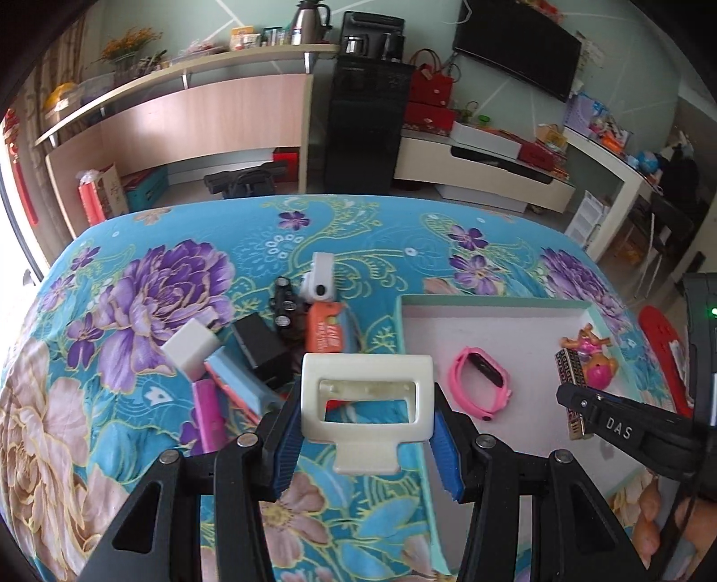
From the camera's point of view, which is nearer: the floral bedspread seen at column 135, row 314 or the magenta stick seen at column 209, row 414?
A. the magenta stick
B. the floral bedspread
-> A. the magenta stick
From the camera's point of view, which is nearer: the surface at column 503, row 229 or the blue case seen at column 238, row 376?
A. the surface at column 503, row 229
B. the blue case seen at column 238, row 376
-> B. the blue case seen at column 238, row 376
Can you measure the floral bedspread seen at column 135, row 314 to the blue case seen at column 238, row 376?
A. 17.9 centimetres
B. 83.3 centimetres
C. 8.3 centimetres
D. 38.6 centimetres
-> A. 17.9 centimetres
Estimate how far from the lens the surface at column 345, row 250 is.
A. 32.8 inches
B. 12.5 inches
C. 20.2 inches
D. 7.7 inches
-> B. 12.5 inches
